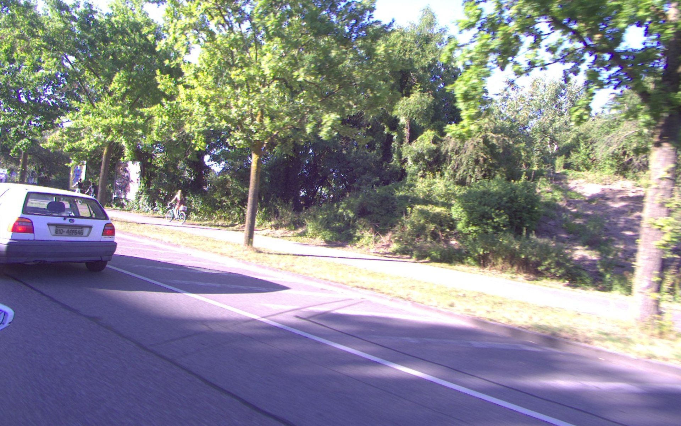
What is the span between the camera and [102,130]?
42.6ft

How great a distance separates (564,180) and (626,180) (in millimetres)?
3573

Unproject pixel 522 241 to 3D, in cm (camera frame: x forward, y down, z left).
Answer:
(1315, 67, -677)

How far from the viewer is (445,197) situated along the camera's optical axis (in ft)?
56.6

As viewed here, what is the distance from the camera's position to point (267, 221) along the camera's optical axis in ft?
66.1

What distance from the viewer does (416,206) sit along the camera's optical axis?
16910 mm

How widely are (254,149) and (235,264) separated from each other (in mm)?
3773

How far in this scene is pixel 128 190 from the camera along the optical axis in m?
27.5

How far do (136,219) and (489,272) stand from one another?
1772cm

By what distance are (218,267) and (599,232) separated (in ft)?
48.9

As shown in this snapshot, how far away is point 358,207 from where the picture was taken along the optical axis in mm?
17229

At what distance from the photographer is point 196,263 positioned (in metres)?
9.10

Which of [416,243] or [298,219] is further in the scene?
[298,219]

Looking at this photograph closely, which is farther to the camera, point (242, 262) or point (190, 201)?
point (190, 201)

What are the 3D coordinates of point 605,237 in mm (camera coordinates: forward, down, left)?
(14307, 589, -10757)

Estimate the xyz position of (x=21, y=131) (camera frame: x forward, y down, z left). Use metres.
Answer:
(19.34, -4.85, 17.70)

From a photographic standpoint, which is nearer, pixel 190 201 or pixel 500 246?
pixel 500 246

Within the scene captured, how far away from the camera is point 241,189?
19.6 meters

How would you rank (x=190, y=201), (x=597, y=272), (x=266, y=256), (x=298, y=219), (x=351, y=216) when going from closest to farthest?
(x=266, y=256) → (x=597, y=272) → (x=351, y=216) → (x=298, y=219) → (x=190, y=201)

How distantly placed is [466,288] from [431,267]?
3.04 metres

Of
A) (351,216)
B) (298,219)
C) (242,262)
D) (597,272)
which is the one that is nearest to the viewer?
(242,262)

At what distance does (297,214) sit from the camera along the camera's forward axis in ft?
69.6

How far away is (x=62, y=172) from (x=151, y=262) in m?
39.6
